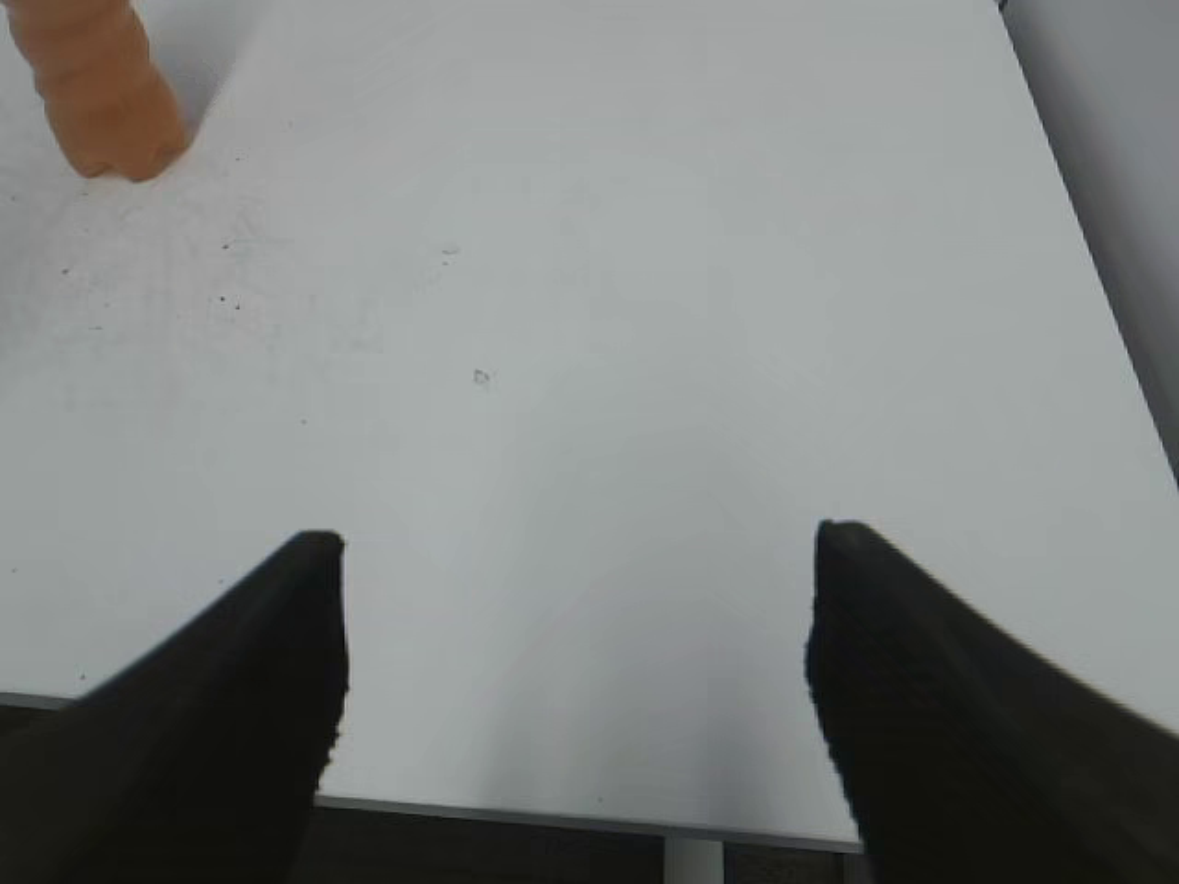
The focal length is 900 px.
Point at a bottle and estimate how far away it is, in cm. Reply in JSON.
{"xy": [113, 111], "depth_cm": 44.3}
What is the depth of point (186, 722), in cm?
7.6
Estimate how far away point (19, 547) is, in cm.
35.6
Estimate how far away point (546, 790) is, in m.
0.319
